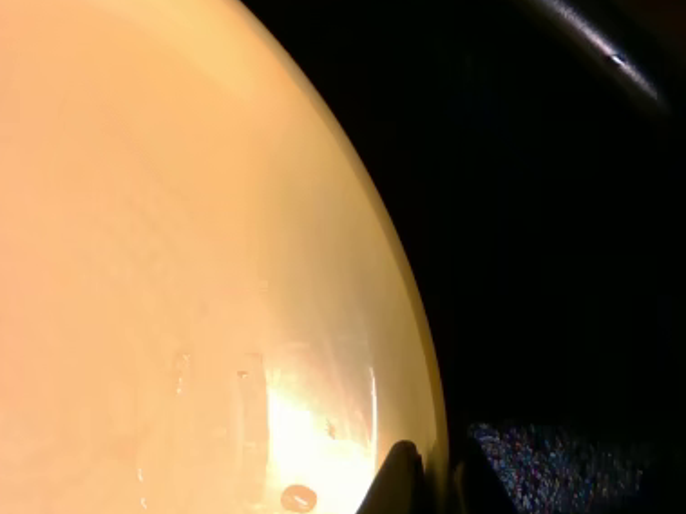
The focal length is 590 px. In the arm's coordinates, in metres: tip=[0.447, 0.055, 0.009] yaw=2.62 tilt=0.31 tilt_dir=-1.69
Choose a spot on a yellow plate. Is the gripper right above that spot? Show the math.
Yellow plate: pixel (84, 219)
Going straight down, the gripper lands at: (428, 450)
Error right in the image ~ -0.063 m
Error up in the image ~ 0.042 m
Image right, in the arm's axes = (cos(yaw), sin(yaw)) = (cos(2.62), sin(2.62)) = (-0.867, 0.498)
Image up, in the arm's axes = (-sin(yaw), cos(yaw)) = (-0.498, -0.867)
Move = error right * image right + error up * image up = -0.063 * (-0.867, 0.498) + 0.042 * (-0.498, -0.867) = (0.034, -0.068) m
Target = tip + move = (0.447, 0.055) + (0.034, -0.068) = (0.481, -0.013) m
Distance to move = sqrt(0.034**2 + (-0.068)**2) = 0.076 m
Lined up (within 0.02 m)? 0.076 >= 0.02, so no
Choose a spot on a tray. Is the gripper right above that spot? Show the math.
Tray: pixel (643, 312)
Going straight down, the gripper lands at: (428, 450)
Error right in the image ~ 0.037 m
Error up in the image ~ 0.027 m
Image right, in the arm's axes = (cos(yaw), sin(yaw)) = (cos(2.62), sin(2.62)) = (-0.867, 0.498)
Image up, in the arm's axes = (-sin(yaw), cos(yaw)) = (-0.498, -0.867)
Move = error right * image right + error up * image up = 0.037 * (-0.867, 0.498) + 0.027 * (-0.498, -0.867) = (-0.046, -0.005) m
Target = tip + move = (0.447, 0.055) + (-0.046, -0.005) = (0.401, 0.050) m
Distance to move = sqrt((-0.046)**2 + (-0.005)**2) = 0.046 m
Lined up (within 0.02 m)? 0.046 >= 0.02, so no
